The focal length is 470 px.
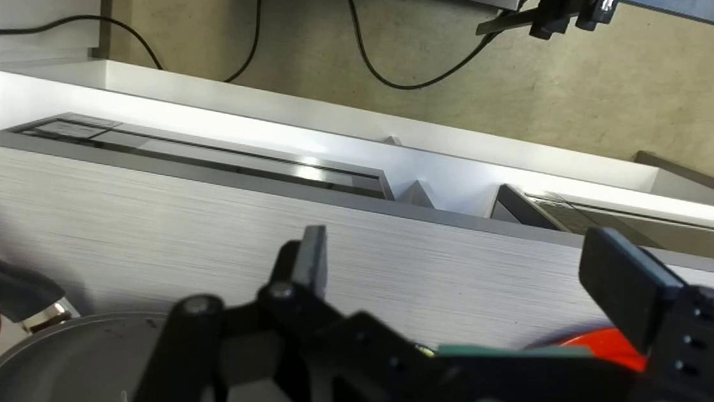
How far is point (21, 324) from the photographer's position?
0.364 meters

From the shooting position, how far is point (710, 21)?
42.2 centimetres

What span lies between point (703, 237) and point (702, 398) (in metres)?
0.749

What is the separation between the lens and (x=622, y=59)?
1319 mm

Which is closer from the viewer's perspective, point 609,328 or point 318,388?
point 318,388

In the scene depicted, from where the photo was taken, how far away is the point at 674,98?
1.362 metres

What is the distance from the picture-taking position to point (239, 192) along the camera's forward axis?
15.09 inches

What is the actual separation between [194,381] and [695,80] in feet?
5.433

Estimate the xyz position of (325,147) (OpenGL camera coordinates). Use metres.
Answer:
(-0.053, 0.089, -0.779)

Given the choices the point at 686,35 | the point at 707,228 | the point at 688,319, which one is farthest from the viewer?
the point at 686,35

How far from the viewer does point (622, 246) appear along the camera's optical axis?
140mm

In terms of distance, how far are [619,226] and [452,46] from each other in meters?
0.813

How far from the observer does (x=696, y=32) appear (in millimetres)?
1295

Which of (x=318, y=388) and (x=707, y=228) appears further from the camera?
(x=707, y=228)

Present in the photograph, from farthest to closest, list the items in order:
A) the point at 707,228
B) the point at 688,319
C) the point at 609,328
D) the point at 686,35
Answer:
the point at 686,35, the point at 707,228, the point at 609,328, the point at 688,319

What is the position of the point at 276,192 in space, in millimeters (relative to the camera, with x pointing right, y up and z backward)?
(-66, 7, -389)

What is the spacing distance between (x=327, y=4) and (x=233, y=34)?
28.6 centimetres

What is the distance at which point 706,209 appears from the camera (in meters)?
0.770

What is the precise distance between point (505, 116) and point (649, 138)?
0.449 meters

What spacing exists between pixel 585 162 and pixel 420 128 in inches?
16.74

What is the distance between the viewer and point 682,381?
0.082 metres

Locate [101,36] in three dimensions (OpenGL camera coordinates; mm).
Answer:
(-695, 449, -1276)

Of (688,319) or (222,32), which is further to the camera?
(222,32)
